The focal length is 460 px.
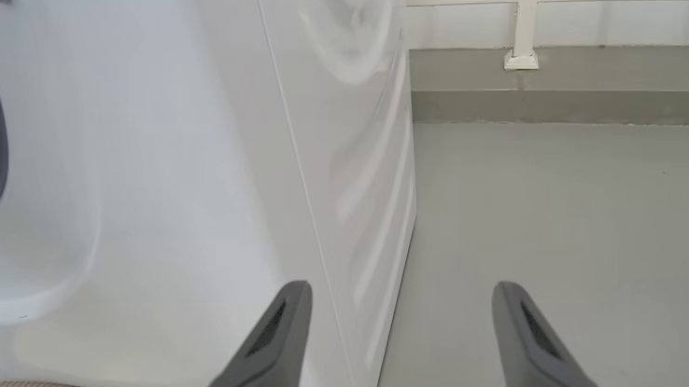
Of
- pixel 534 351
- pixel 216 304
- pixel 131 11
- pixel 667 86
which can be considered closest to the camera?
pixel 534 351

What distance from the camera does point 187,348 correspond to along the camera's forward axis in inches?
13.01

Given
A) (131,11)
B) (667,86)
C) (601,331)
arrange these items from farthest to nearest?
(667,86) → (601,331) → (131,11)

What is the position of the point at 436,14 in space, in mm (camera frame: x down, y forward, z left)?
(-441, 1185, -229)

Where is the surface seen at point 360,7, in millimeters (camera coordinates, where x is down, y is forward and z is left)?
(-151, 399, -14)

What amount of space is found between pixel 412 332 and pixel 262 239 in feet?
1.314

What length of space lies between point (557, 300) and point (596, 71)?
2.185 ft

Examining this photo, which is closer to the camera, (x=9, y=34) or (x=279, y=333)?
(x=279, y=333)

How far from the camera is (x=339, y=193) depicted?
35.2 cm

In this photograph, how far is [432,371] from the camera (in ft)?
1.756

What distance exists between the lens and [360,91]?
0.407 meters

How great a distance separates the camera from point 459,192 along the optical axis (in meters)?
0.840

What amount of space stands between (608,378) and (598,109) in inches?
26.06

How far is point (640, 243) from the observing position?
0.665 metres

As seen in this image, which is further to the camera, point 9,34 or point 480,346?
point 480,346

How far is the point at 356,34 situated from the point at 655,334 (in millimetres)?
510

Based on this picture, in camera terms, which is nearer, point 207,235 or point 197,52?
point 197,52

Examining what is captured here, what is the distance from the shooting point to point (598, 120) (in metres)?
0.972

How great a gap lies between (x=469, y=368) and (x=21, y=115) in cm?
49.1

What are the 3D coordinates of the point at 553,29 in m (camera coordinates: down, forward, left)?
(-0.410, 1.159, -0.521)

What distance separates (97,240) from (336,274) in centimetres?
15.9

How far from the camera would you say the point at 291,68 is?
0.870 feet

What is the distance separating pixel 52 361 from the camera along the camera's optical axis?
0.398m
